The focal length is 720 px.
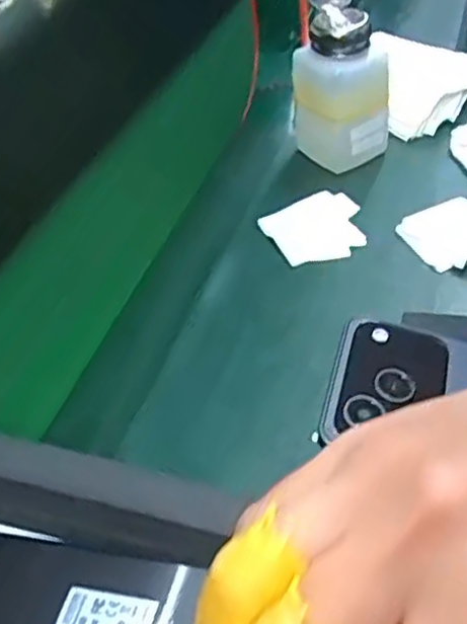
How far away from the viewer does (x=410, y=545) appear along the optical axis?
0.522 feet

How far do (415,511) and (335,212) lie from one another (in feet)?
1.087

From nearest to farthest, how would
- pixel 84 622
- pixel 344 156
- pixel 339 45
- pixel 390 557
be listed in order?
1. pixel 390 557
2. pixel 84 622
3. pixel 339 45
4. pixel 344 156

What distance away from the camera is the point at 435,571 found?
0.514 ft

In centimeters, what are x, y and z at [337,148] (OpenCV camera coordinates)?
(7.3, -11.4, 49.0)

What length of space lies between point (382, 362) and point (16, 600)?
0.572 ft

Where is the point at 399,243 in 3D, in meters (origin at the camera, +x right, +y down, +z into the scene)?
(0.104, -0.043, 0.441)

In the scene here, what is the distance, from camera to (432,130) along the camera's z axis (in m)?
0.527

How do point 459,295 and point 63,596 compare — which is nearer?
point 63,596

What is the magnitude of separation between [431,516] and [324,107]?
362 mm

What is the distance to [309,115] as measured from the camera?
49.9 centimetres

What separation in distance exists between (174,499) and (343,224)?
23.2cm

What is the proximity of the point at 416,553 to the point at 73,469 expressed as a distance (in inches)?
7.44

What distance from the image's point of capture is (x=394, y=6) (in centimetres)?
67.7

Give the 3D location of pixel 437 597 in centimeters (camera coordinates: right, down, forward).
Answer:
(4.4, 6.1, 15.5)

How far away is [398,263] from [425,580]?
0.293 meters

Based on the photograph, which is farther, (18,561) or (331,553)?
(18,561)

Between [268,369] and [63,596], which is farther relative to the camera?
[268,369]

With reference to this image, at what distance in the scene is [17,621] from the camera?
28.5 cm

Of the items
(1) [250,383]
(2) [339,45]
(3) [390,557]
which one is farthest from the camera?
(2) [339,45]

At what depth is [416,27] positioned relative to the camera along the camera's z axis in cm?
68.0

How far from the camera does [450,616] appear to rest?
0.154 m

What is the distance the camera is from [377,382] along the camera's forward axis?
0.307 metres
